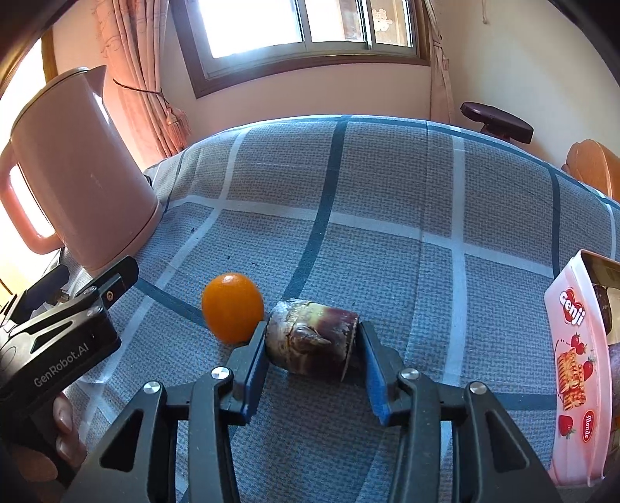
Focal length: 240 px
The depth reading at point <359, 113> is 122.6 cm.
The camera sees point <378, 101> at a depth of 124.7 cm.
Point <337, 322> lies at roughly 9.9 cm from the camera.
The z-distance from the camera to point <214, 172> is 22.5 cm.
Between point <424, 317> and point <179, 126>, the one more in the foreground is point <424, 317>.
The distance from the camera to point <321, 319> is 9.9 cm.
